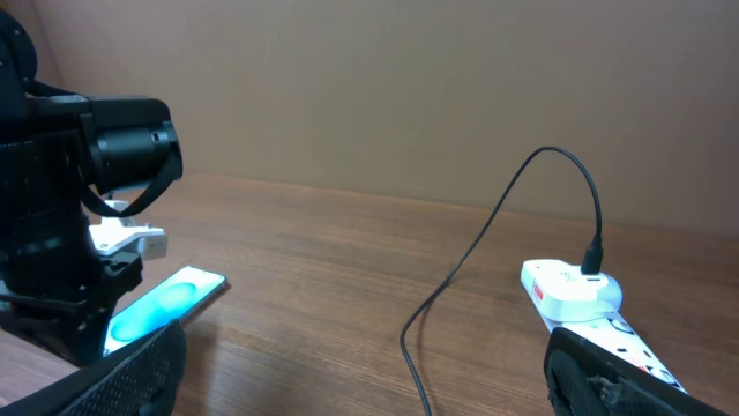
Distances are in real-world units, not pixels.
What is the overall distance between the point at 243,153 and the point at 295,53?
0.233 metres

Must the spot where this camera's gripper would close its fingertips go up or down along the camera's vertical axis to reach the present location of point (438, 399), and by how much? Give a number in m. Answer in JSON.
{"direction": "down", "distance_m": 0.115}

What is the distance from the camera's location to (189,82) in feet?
2.390

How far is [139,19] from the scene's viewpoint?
2.329ft

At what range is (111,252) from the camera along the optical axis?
0.297 meters

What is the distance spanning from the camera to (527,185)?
1.884ft

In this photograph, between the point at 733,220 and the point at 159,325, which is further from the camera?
the point at 733,220

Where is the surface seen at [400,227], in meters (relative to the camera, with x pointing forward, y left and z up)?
(0.560, -0.051, -0.030)

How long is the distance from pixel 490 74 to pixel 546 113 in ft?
0.317

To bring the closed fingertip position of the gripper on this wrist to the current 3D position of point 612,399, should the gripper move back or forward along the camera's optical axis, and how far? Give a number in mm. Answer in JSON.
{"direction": "back", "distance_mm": 25}

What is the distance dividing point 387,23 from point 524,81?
215 mm

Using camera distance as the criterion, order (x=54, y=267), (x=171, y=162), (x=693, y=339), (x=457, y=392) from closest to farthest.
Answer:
(x=54, y=267) → (x=171, y=162) → (x=457, y=392) → (x=693, y=339)

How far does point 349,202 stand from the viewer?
0.646 meters

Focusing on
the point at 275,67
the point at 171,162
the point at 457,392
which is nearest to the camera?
the point at 171,162

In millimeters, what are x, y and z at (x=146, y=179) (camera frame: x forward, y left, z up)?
(259, 153, 19)

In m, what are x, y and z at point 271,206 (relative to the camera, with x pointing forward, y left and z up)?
(0.641, 0.160, 0.002)

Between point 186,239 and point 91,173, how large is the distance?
330mm

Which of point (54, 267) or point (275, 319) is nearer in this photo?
point (54, 267)

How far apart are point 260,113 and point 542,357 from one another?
59.6 centimetres

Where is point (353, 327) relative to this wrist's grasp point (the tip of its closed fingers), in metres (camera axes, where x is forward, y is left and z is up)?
(0.273, 0.012, -0.083)

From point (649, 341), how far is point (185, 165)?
0.848m

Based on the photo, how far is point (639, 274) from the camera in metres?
0.432

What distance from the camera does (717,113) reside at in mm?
455

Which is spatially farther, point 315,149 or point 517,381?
point 315,149

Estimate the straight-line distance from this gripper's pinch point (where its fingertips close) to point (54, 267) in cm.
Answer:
22.9

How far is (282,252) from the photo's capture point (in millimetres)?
503

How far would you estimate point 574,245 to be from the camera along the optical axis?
1.625 ft
